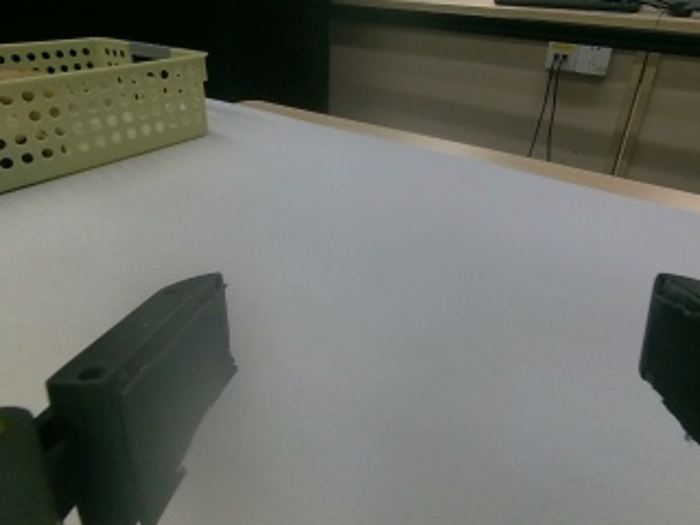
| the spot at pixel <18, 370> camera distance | 23 cm |
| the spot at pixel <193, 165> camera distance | 45 cm |
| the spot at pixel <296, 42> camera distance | 134 cm |
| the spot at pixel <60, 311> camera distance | 27 cm |
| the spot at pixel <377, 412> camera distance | 20 cm |
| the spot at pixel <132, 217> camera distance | 36 cm |
